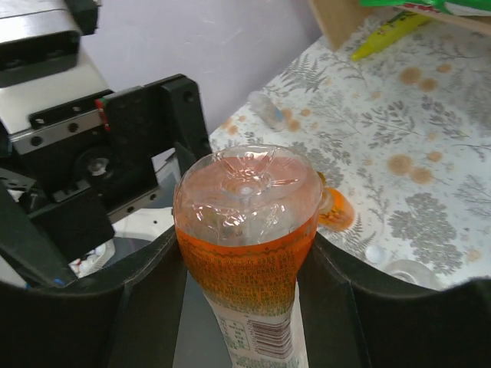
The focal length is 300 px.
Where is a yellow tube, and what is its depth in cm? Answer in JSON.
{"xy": [404, 22], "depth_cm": 57.8}
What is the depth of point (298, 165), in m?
0.120
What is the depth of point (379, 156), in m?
0.549
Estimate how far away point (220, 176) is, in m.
0.119
